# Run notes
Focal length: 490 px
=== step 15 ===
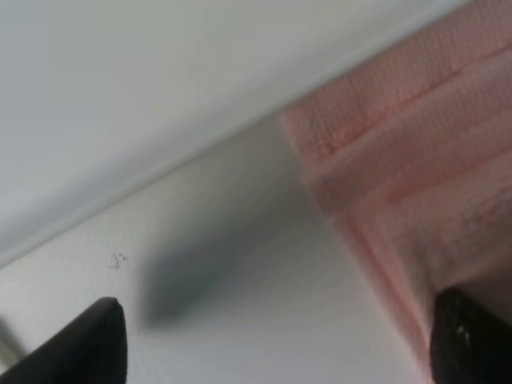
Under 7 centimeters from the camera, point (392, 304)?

No

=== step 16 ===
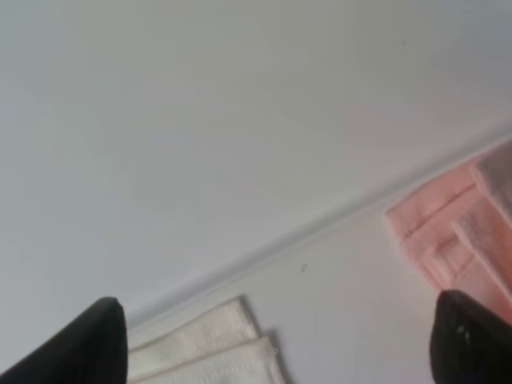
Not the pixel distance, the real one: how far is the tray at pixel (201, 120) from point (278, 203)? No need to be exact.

Approx. 6 centimeters

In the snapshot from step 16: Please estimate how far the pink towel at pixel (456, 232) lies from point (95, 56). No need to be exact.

Approx. 22 centimeters

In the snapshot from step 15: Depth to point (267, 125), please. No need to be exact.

Approx. 12 centimeters

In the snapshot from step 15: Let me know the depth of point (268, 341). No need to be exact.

Approx. 13 centimeters

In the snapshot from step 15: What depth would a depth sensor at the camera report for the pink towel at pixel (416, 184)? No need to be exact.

Approx. 12 centimeters

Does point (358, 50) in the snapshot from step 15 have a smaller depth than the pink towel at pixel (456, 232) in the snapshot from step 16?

Yes

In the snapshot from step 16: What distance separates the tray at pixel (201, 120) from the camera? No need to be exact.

Approx. 27 centimeters

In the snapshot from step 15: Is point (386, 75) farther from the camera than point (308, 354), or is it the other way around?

Point (308, 354)

